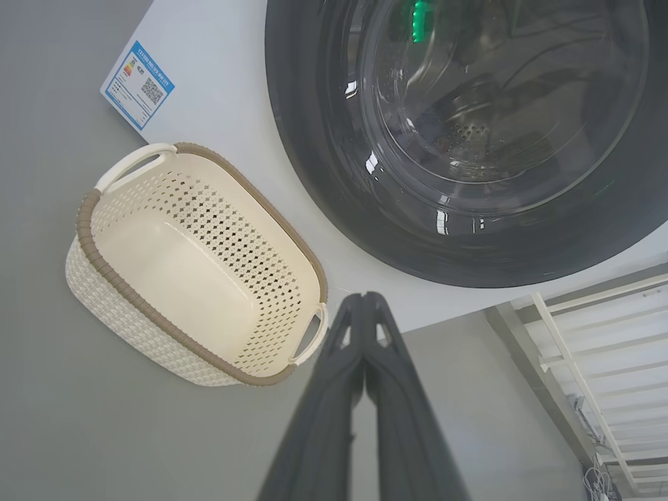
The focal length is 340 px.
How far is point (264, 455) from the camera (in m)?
0.470
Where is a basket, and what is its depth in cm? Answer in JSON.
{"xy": [195, 273], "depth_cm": 49.8}
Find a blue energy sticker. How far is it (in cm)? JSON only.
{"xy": [139, 88], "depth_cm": 43.3}
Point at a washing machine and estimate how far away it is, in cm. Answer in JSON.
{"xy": [492, 145], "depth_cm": 40.6}
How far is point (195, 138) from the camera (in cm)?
45.9
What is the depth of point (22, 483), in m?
0.271
